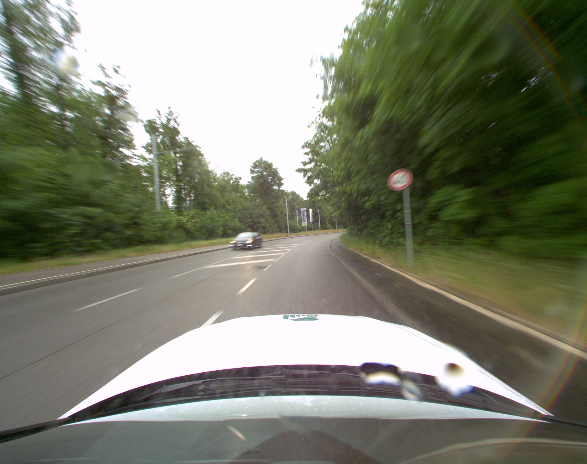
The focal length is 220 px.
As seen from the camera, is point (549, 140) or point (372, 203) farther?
point (372, 203)

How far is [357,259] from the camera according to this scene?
10.4 meters

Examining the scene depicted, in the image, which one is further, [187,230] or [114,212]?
[187,230]

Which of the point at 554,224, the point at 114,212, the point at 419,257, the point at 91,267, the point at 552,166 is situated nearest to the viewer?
the point at 552,166

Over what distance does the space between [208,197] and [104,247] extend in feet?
106

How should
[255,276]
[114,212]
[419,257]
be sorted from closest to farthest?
[419,257] → [255,276] → [114,212]

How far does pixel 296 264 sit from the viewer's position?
985 centimetres

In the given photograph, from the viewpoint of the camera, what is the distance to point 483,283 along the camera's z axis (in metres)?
3.81

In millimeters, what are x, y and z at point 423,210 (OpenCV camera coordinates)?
(4531, -730, 7907)

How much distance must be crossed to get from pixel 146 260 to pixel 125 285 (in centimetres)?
510

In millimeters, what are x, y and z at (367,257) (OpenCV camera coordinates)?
(3398, 1262, 10621)

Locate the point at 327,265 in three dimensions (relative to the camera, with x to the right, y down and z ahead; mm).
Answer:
(1282, 1503, 9495)

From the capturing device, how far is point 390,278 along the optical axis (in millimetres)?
6409

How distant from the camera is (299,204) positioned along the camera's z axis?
3011 inches

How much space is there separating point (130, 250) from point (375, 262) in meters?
14.6

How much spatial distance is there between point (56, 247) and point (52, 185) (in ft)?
13.4

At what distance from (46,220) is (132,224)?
6388mm

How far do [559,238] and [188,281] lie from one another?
8703 mm

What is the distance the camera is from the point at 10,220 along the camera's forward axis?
9810 mm

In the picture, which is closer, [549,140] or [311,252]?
[549,140]

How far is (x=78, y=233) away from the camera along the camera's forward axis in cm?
1193

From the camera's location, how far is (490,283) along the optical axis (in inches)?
146

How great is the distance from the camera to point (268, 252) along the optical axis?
50.5ft
